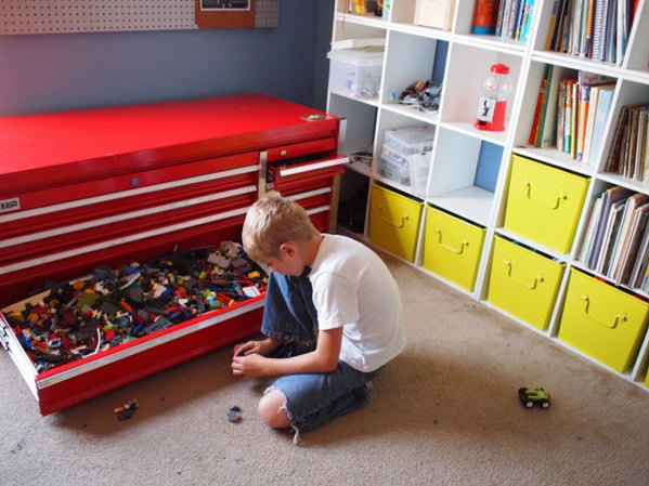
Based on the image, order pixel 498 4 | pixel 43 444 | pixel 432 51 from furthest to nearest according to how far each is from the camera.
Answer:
pixel 432 51, pixel 498 4, pixel 43 444

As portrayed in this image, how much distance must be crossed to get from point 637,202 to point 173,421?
1562mm

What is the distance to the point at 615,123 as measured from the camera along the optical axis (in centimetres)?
192

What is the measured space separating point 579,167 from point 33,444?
1.85 meters

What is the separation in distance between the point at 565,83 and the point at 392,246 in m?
1.01

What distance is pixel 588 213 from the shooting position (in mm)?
2032

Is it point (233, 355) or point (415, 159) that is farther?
point (415, 159)

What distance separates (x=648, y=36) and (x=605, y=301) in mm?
841

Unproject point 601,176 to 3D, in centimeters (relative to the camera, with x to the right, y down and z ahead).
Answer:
(90, -21, 196)

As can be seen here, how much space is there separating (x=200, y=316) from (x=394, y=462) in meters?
0.73

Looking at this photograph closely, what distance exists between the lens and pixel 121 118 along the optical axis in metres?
2.25

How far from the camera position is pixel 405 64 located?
2.60 m

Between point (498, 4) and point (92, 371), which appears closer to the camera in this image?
point (92, 371)

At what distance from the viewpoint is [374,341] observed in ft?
5.66

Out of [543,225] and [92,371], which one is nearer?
[92,371]

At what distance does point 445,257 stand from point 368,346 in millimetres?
907

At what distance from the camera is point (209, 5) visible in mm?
2536

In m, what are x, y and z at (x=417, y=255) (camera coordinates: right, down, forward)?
(0.41, 0.06, 2.64)

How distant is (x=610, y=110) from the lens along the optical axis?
1.89 m

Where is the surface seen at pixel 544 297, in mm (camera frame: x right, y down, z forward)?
(804, 198, 2208)

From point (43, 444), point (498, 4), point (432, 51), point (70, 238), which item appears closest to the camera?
point (43, 444)

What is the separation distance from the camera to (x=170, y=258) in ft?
7.36

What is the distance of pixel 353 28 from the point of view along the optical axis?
8.84ft
